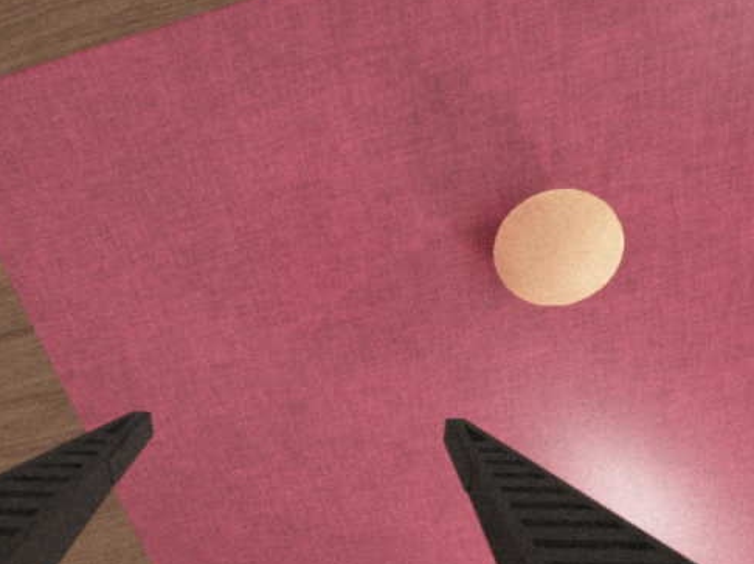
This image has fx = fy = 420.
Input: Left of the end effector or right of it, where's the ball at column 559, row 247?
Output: Right for the ball at column 559, row 247.
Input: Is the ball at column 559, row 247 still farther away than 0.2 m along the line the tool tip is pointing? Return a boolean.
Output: False
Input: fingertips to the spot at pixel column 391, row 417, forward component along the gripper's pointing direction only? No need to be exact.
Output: About 0.13 m along the axis.
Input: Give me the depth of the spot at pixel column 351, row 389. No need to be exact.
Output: Approximately 0.26 m.
